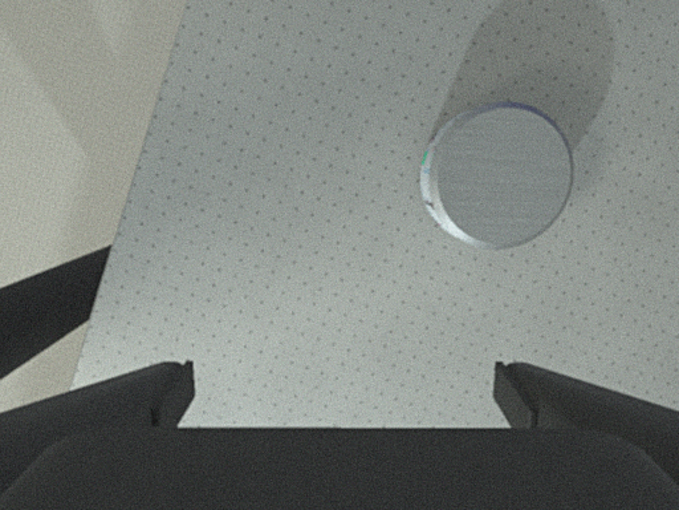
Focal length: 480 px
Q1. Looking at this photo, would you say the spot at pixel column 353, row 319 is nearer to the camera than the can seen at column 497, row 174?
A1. No

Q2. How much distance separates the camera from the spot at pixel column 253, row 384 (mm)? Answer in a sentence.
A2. The distance from the camera to the spot at pixel column 253, row 384 is 330 mm.

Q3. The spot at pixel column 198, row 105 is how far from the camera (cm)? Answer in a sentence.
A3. From where the picture was taken, the spot at pixel column 198, row 105 is about 29.3 cm away.

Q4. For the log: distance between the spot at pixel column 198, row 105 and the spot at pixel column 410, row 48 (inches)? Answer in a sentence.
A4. Taking depth into account, the spot at pixel column 198, row 105 and the spot at pixel column 410, row 48 are 5.3 in apart.

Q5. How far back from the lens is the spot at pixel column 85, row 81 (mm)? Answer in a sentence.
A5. Measured from the camera, the spot at pixel column 85, row 81 is 1036 mm away.

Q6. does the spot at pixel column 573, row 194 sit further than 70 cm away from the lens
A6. No

